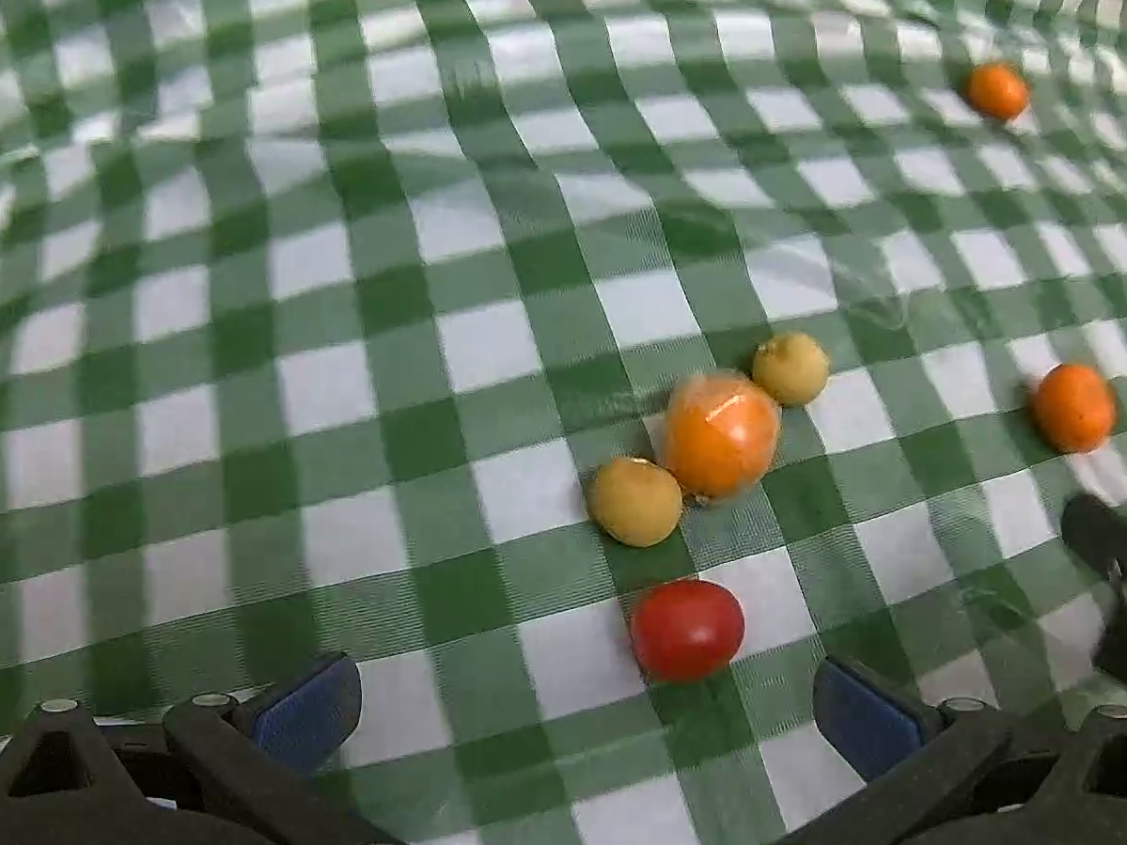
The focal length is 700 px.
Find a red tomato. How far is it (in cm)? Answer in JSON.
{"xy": [686, 624], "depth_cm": 19.3}
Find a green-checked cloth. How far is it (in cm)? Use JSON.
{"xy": [300, 216], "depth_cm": 25.5}
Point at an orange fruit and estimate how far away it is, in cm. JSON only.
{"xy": [1072, 403], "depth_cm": 23.5}
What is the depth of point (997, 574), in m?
0.225
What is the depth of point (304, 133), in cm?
27.0
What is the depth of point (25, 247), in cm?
23.9
